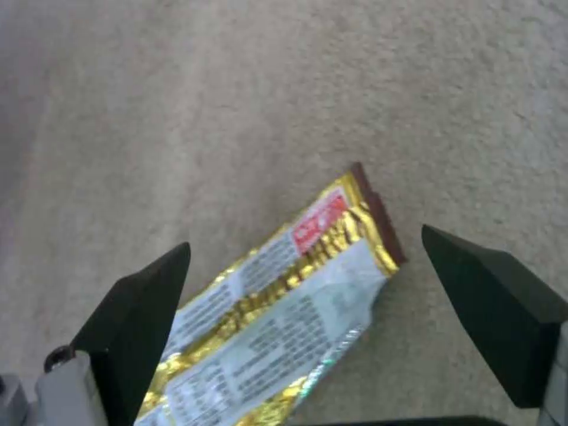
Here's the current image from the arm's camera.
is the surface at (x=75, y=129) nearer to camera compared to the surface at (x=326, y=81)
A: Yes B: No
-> B
